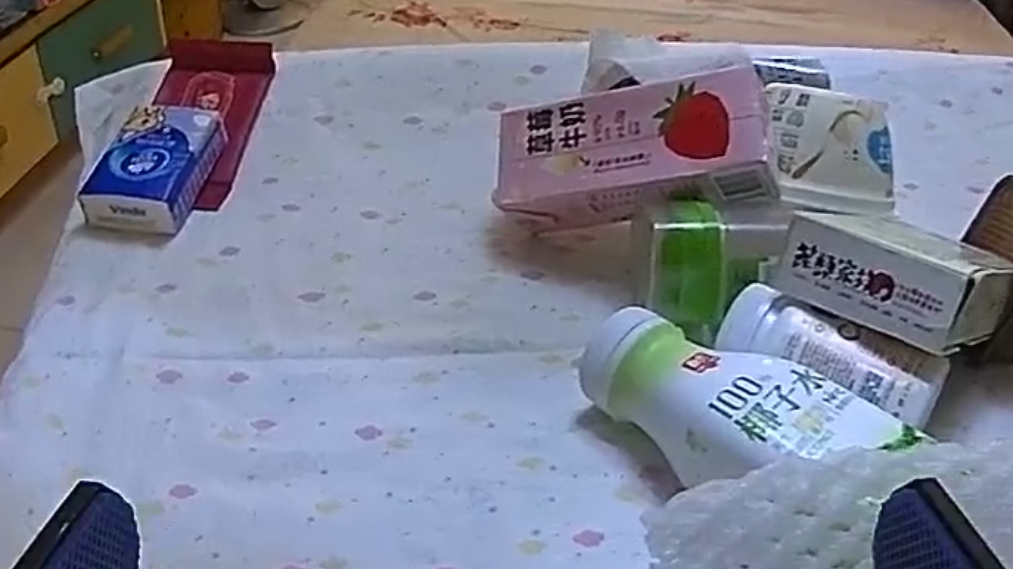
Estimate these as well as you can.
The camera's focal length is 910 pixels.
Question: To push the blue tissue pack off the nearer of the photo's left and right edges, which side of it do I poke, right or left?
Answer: Right.

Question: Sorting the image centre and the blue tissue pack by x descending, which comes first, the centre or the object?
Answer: The centre.

